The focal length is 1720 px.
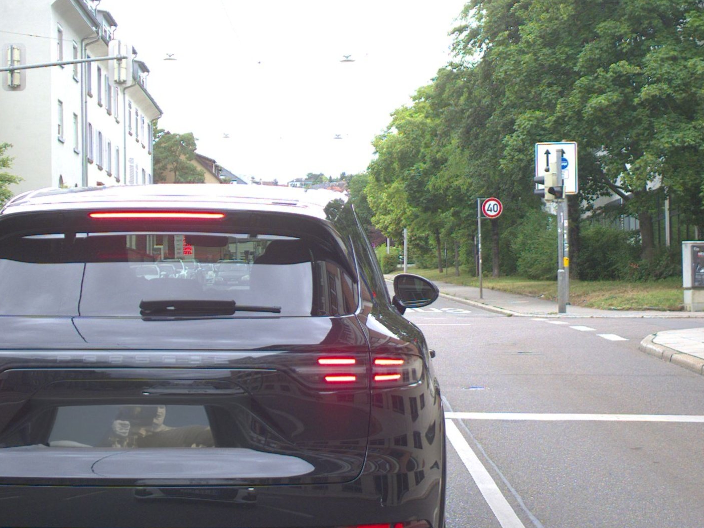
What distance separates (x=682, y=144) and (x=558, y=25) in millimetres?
5849

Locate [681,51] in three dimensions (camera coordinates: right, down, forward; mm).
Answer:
(7842, -5019, 40834)

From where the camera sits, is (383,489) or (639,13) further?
(639,13)

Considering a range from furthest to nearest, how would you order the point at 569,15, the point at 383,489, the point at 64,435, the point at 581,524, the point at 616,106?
1. the point at 569,15
2. the point at 616,106
3. the point at 581,524
4. the point at 383,489
5. the point at 64,435

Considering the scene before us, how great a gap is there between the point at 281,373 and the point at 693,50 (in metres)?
37.4

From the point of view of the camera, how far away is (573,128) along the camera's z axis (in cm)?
4338

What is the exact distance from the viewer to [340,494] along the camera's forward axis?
533 cm

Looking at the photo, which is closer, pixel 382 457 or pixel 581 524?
pixel 382 457

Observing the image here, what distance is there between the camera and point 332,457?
5.34 metres

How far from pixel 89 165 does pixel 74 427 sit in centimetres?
6962

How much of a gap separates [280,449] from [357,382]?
12.6 inches

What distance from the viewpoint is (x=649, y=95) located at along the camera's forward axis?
42169mm

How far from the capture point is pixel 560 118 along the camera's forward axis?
4371 cm

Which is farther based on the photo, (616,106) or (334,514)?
(616,106)

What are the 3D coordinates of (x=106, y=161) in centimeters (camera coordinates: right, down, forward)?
(-1140, -472, 7961)

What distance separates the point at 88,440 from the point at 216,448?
1.30 ft

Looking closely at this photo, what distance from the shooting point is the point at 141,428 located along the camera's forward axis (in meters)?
5.24

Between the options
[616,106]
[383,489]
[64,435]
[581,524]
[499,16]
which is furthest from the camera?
[499,16]

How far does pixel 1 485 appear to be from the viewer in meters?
5.43

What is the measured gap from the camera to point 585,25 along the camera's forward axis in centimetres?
4408

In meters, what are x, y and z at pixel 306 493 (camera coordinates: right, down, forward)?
(-0.14, 0.72, 5.48)

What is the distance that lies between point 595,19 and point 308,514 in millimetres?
39699

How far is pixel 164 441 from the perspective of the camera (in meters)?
5.35
